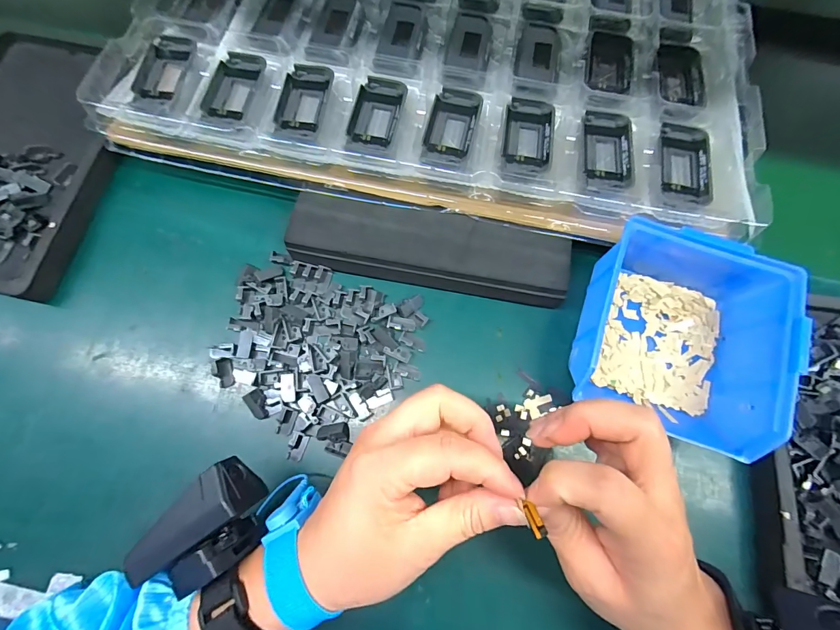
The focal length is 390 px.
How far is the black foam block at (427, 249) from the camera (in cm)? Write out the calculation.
Edge pixels: (287, 224), (570, 273)
True size ≈ 22.8 cm
Size in the image = √((570 - 287)² + (273 - 224)²) = 287 px
Depth = focal length × true size / size in the image = 390 × 22.8 / 287 = 31.0 cm
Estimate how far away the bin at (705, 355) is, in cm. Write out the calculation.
Edge pixels: (584, 299), (806, 372)
True size ≈ 16.9 cm
Size in the image = √((806 - 584)² + (372 - 299)²) = 234 px
Depth = focal length × true size / size in the image = 390 × 16.9 / 234 = 28.2 cm
